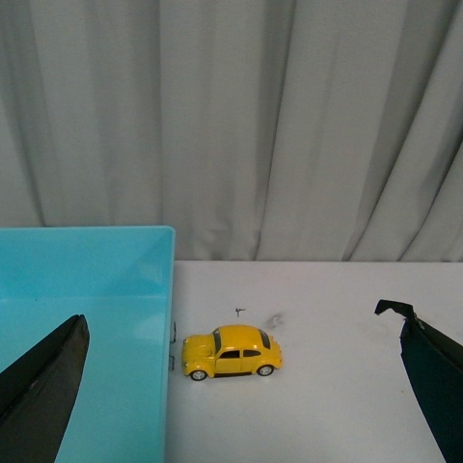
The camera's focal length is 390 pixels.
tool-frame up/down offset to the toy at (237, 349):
down by 0.220 metres
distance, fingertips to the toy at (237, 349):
0.299 metres
